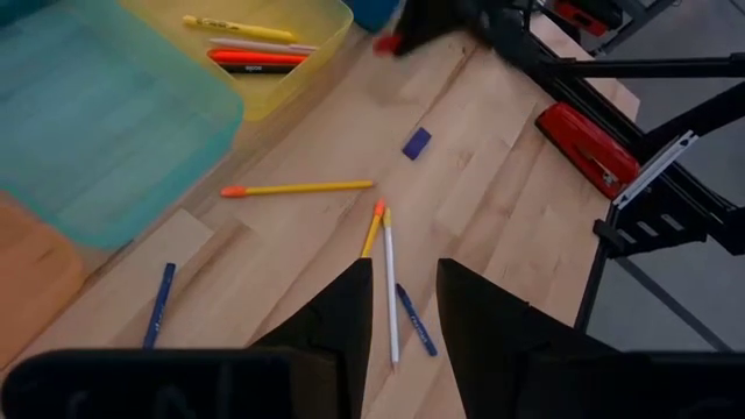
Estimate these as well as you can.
For the dark pen seen at x=420, y=329 versus the yellow stick seen at x=381, y=203 in the camera frame, the vertical direction is down.
The dark pen seen at x=420, y=329 is, relative to the gripper in this image, on the right.
